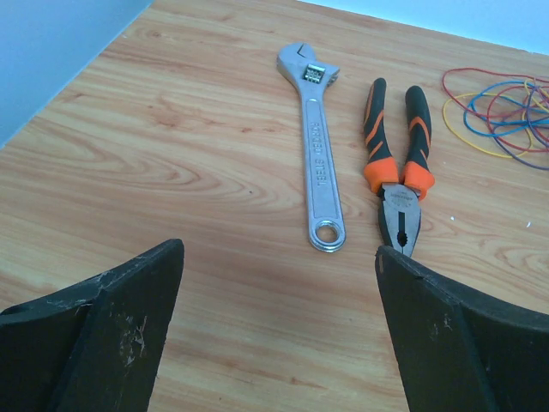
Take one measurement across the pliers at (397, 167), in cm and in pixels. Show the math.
True size ≈ 4.9 cm
Edge pixels: (365, 167), (427, 167)
Size in the image = 427 − 365 = 62 px
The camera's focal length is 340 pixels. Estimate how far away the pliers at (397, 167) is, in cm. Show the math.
Distance from the camera = focal length × true size / size in the image = 340 × 4.9 / 62 = 26.9 cm
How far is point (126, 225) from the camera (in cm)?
23.5
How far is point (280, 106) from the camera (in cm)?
32.2
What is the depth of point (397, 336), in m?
0.120
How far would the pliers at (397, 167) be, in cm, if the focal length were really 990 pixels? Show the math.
Distance from the camera = focal length × true size / size in the image = 990 × 4.9 / 62 = 78.2 cm
